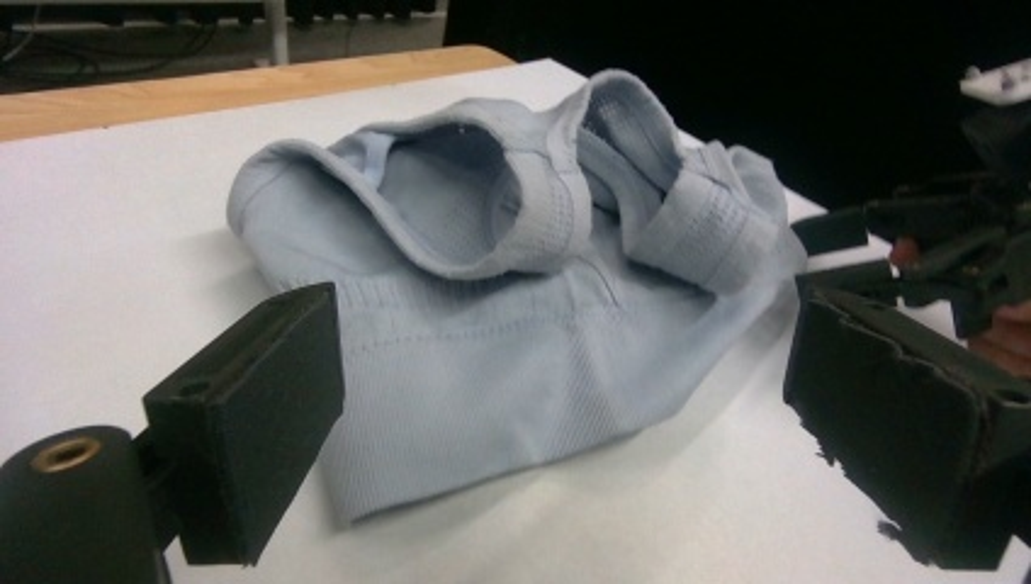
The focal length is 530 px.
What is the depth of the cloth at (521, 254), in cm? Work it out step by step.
Physical span ≈ 15.3 cm
Opposite edges: (474, 97), (581, 448)
Apparent span = √((581 - 474)² + (448 - 97)²) = 367 px
Depth = focal length · physical span / apparent span = 530 · 15.3 / 367 = 22.1 cm
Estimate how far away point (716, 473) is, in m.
0.22
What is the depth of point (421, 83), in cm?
44.3
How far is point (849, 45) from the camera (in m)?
0.64
